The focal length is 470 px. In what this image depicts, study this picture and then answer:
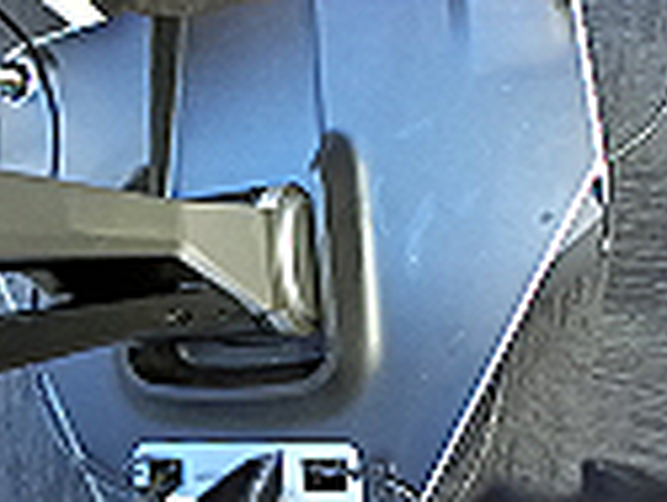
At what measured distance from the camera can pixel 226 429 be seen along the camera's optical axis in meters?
0.435

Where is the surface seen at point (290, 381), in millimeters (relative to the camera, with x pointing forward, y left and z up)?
(406, 37, -114)

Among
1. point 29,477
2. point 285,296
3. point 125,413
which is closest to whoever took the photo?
point 285,296

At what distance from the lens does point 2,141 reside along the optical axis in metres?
0.552

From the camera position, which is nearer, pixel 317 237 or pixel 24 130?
pixel 317 237

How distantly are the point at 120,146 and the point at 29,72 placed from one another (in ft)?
0.523

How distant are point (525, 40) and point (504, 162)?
0.108 m

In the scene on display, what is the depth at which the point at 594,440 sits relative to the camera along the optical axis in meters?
0.606

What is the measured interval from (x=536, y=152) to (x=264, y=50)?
30.9 cm

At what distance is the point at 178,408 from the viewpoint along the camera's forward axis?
45.2cm

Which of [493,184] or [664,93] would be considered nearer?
[493,184]

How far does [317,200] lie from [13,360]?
0.263m

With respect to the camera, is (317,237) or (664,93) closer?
(317,237)

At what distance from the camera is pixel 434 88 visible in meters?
0.411

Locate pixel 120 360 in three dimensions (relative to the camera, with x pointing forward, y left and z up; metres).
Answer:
(0.445, 0.201, -0.103)

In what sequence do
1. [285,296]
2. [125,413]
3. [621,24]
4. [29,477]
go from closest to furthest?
[285,296], [125,413], [621,24], [29,477]

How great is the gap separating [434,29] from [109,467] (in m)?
0.524

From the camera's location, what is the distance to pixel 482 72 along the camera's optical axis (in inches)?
15.75

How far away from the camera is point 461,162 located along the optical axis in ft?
1.301

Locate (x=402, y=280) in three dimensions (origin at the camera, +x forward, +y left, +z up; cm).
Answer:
(40.2, -6.0, -2.5)

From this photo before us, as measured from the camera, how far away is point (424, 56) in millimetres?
418

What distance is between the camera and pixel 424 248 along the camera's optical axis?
398mm

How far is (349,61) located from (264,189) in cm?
16.0
